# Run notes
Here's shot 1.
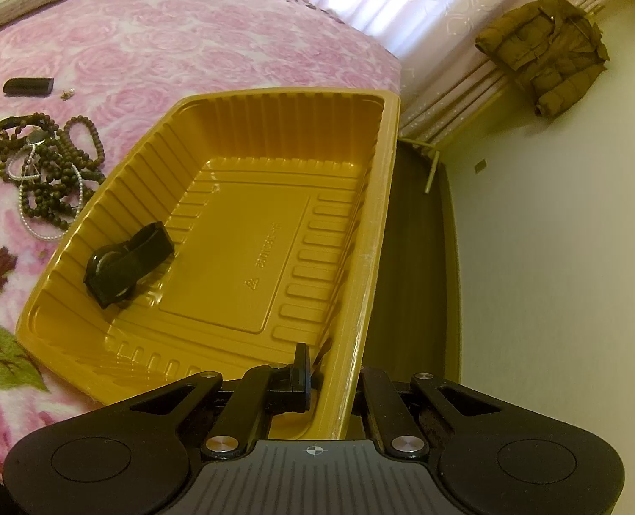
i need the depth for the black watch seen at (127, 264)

Approximately 191 mm.

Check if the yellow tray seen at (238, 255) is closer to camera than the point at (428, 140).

Yes.

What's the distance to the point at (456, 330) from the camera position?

Approximately 1260 mm.

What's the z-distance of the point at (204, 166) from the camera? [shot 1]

Approximately 293 mm.

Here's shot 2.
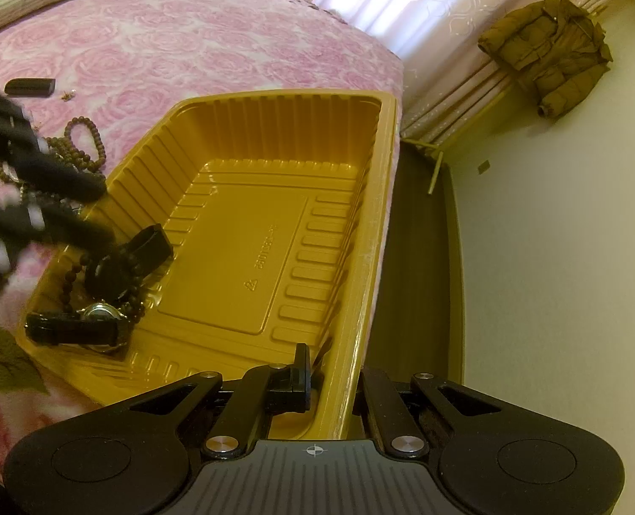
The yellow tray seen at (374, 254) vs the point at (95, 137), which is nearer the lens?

The yellow tray seen at (374, 254).

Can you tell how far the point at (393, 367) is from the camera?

Approximately 1071 mm.

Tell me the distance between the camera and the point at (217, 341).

Approximately 187 mm.

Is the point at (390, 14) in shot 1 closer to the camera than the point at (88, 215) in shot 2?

No.

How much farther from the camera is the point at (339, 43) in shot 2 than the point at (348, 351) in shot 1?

675 mm.

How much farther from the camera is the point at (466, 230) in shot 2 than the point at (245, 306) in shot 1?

1341 mm.

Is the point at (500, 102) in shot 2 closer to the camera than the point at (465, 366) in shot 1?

No.

